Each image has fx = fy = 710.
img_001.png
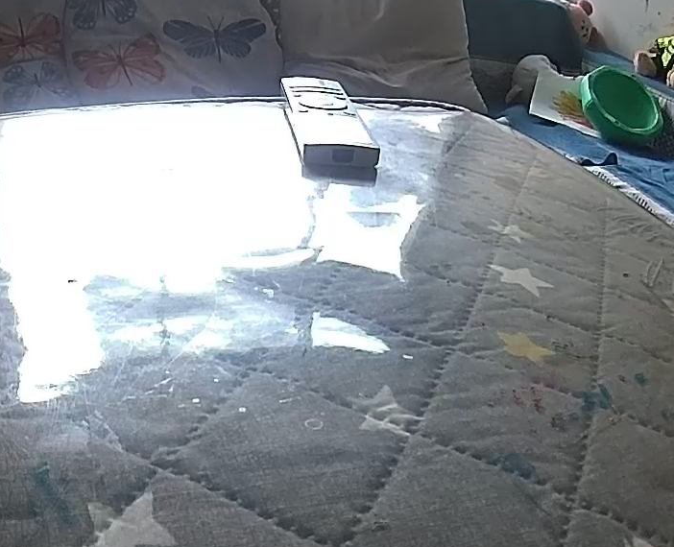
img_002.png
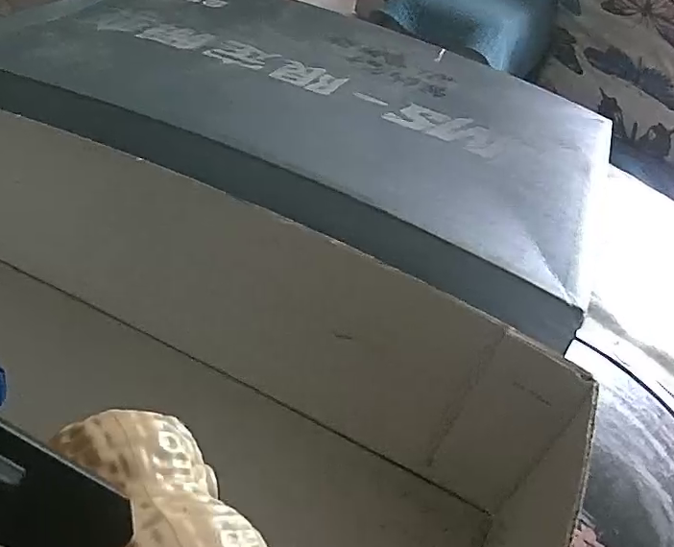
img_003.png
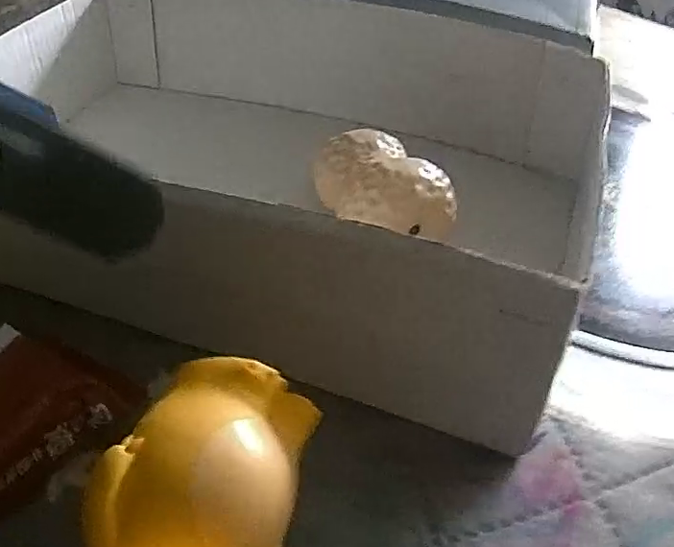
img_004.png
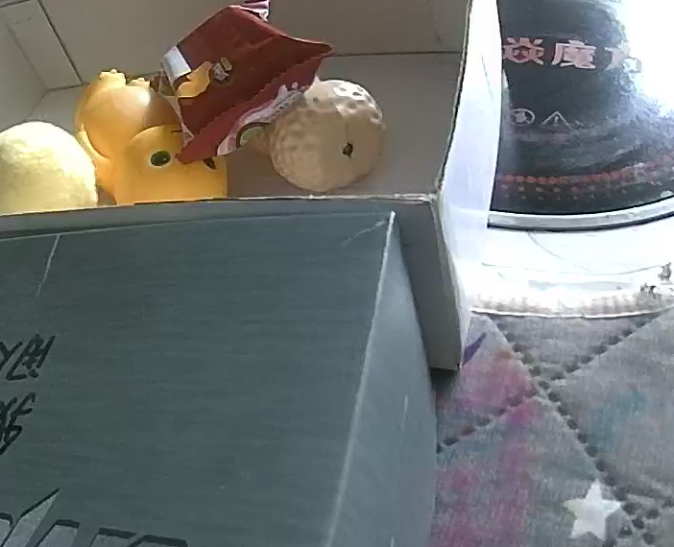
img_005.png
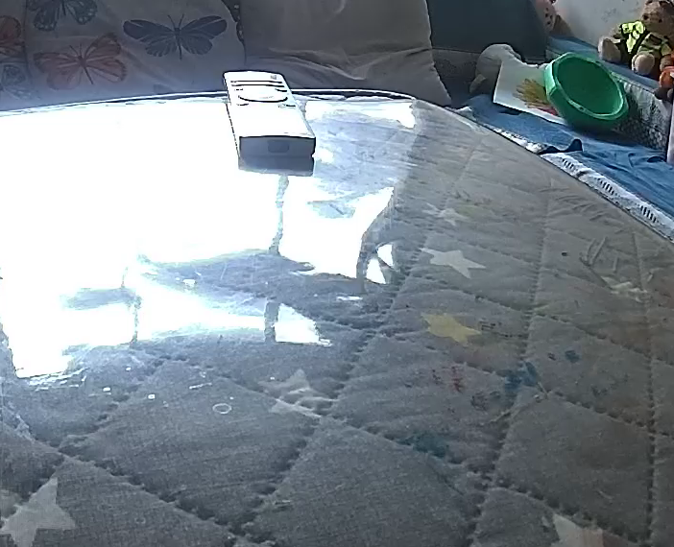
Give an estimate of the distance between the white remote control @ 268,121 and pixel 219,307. Approximately 20.4 cm.
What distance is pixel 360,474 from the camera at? Approximately 18.7 cm.
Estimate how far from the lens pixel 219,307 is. Approximately 25.4 cm.
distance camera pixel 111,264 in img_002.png Approximately 24.0 cm.
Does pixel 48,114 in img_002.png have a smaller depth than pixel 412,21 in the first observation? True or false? True.
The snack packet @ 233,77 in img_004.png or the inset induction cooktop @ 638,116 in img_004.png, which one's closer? The snack packet.
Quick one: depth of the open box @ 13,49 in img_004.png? Approximately 37.4 cm.
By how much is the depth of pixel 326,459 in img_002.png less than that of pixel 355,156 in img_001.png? 18.7 cm.
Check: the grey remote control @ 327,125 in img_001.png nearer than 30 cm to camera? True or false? False.
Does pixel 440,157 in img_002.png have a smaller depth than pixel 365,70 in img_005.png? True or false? True.
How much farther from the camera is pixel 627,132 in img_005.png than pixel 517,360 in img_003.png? 173.5 cm.
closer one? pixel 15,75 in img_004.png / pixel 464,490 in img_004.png Pixel 464,490 in img_004.png.
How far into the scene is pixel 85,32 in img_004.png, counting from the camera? Approximately 36.6 cm.
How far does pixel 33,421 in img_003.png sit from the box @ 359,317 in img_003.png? Approximately 9.9 cm.
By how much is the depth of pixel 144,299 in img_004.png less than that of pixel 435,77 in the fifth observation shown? 181.9 cm.
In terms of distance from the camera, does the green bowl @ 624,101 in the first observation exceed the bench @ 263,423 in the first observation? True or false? True.
